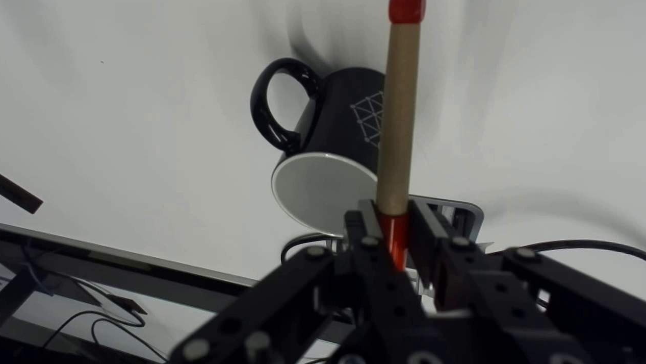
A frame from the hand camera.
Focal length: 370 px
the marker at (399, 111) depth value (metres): 0.15
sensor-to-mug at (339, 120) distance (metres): 0.24
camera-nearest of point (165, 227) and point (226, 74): point (226, 74)
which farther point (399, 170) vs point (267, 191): point (267, 191)
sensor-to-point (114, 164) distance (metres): 0.46
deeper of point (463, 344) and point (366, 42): point (366, 42)
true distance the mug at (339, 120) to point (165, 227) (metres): 0.41
